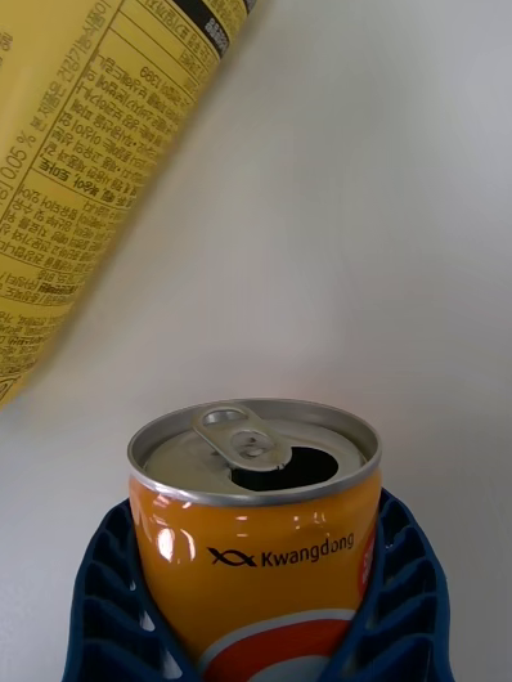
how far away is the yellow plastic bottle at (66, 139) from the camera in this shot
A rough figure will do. About 5 in.
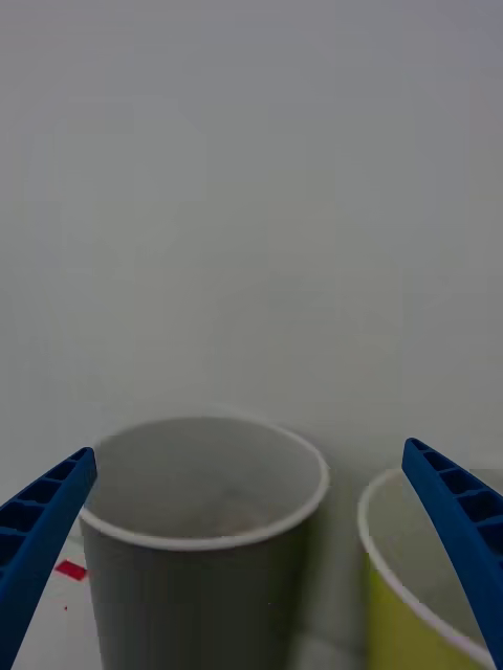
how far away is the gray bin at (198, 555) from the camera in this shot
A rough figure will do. About 9 in.
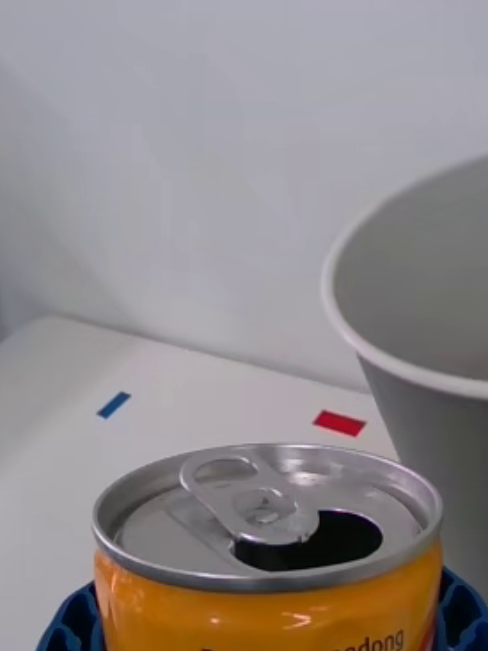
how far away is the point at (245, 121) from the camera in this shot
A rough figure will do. About 20 in.
